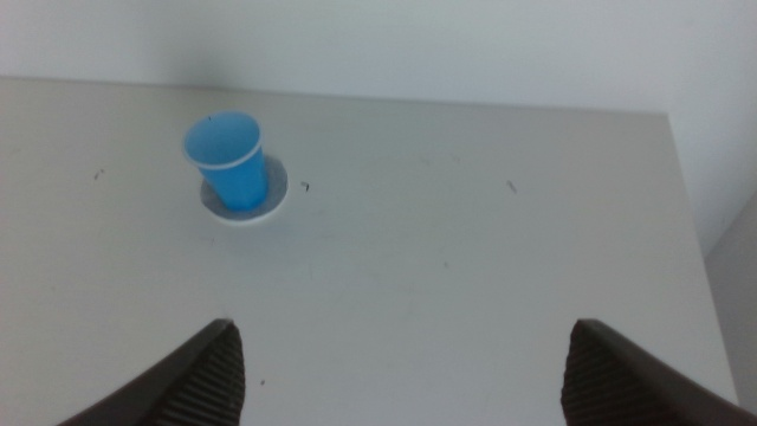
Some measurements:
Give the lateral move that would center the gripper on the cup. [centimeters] 14.7 centimetres to the left.
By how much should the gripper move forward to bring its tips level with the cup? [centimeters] Roughly 36.7 centimetres.
